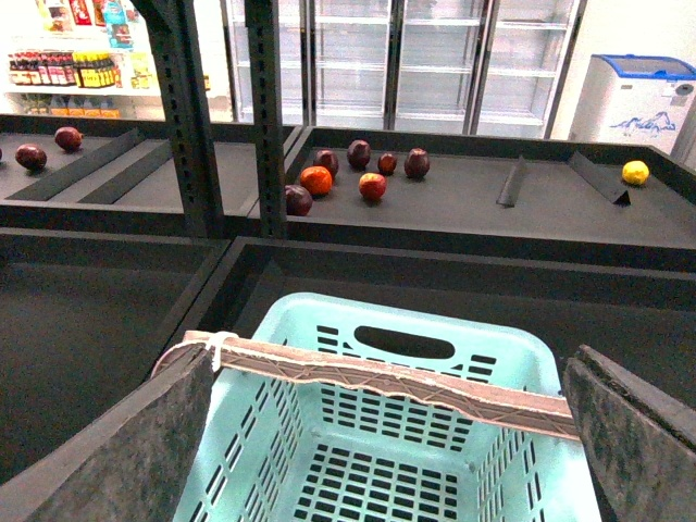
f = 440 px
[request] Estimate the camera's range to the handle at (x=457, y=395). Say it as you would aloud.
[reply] twenty-six centimetres
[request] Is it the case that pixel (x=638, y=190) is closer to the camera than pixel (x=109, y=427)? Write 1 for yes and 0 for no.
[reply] 0
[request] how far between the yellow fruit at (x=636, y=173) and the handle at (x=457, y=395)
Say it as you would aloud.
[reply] one hundred forty centimetres
